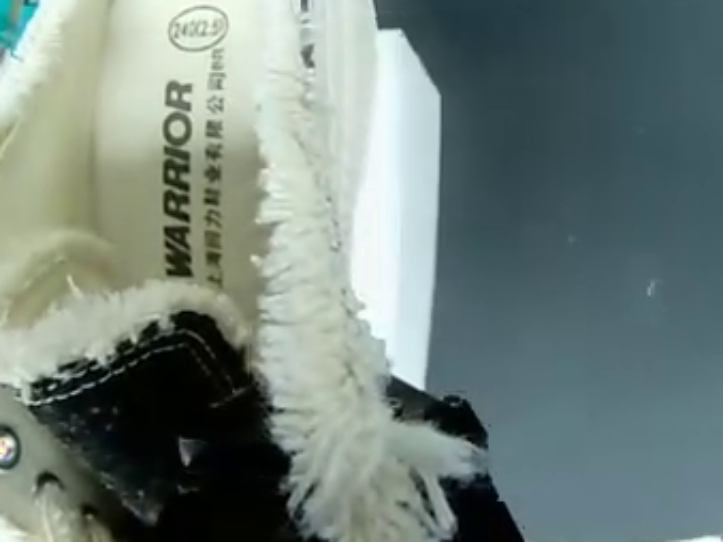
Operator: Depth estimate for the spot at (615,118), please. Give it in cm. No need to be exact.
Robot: About 29cm.
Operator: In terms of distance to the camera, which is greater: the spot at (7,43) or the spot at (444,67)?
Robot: Looks like the spot at (7,43).
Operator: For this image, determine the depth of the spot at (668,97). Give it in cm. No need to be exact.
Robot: Somewhere near 28cm.
